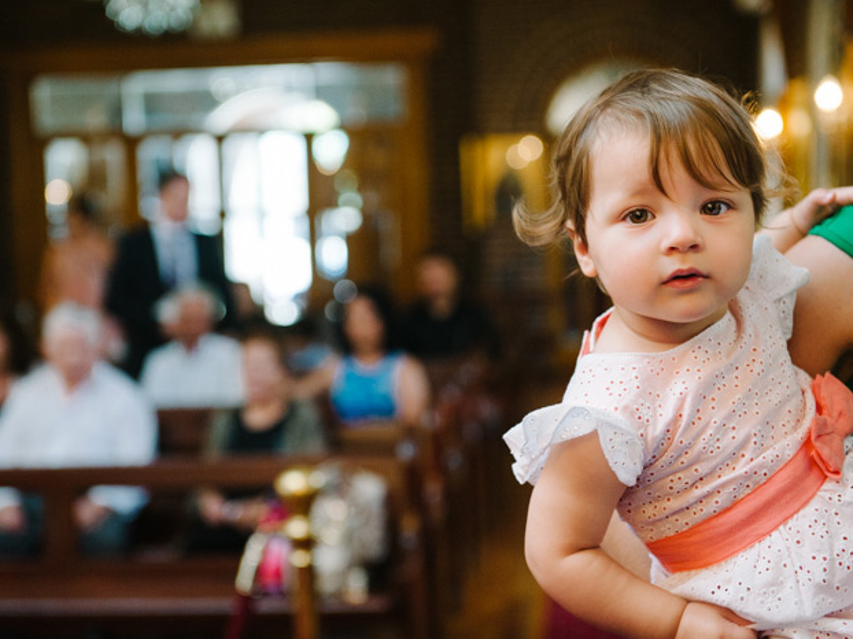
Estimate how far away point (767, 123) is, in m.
6.266
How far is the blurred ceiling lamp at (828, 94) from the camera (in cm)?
794.9
